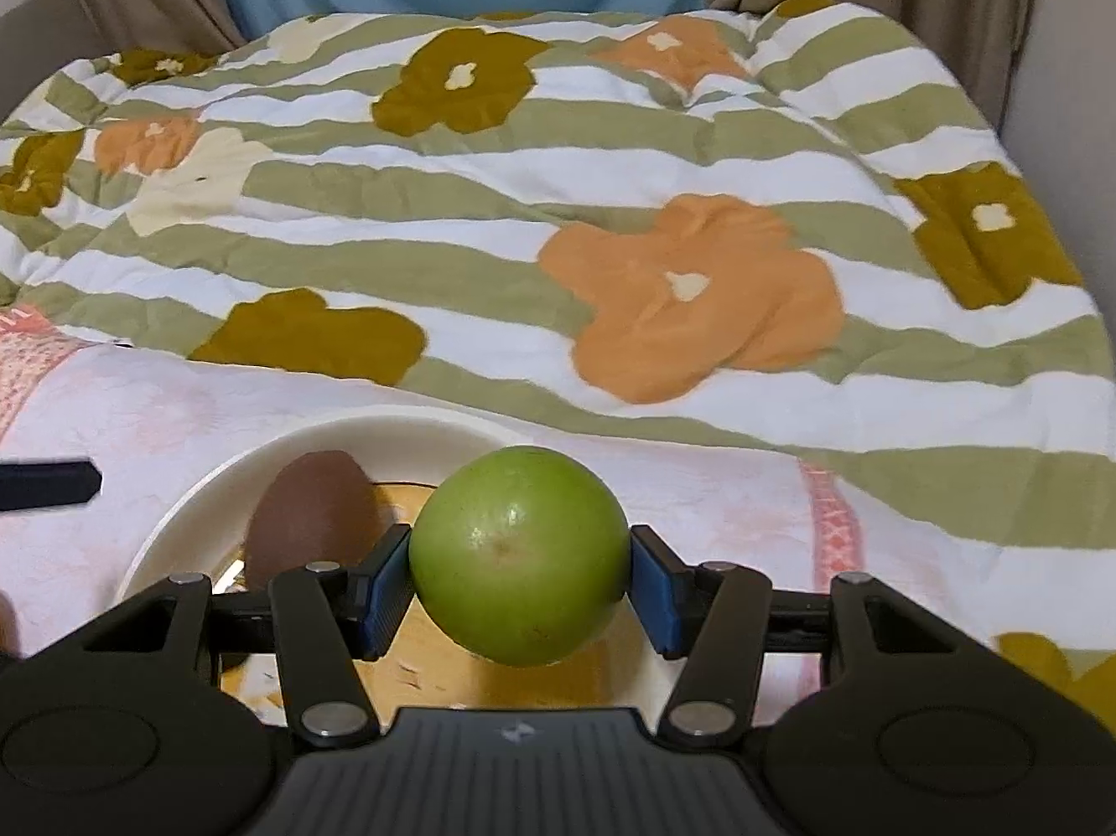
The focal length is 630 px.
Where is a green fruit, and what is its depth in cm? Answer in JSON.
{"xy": [517, 549], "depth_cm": 11.3}
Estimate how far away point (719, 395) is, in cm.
47.6
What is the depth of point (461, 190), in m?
0.657
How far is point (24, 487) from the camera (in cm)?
16.3
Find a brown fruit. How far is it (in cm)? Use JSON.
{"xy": [322, 508], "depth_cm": 19.8}
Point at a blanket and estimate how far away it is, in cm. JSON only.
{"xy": [708, 228], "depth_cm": 56.5}
